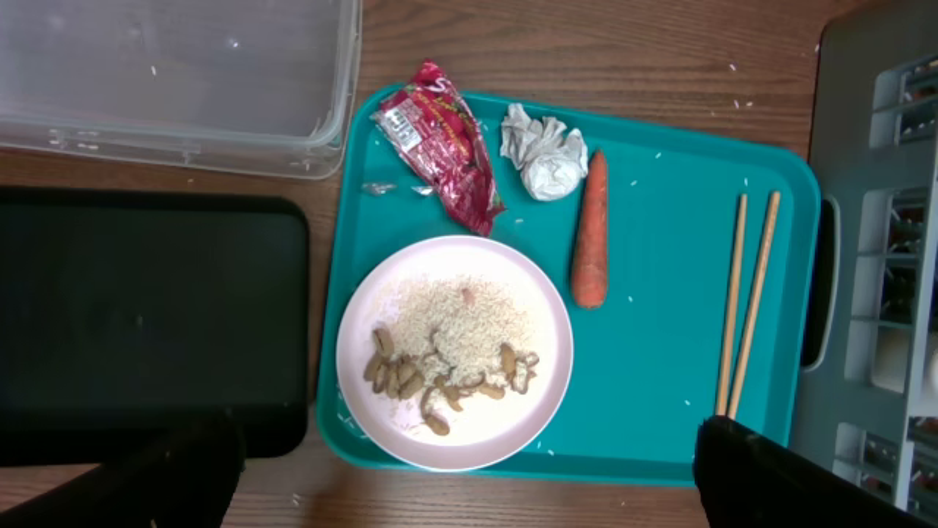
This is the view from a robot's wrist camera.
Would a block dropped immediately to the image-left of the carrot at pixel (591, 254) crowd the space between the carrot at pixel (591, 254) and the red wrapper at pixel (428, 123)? yes
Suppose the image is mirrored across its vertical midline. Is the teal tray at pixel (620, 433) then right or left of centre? left
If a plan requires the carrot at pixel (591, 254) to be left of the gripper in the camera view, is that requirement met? no
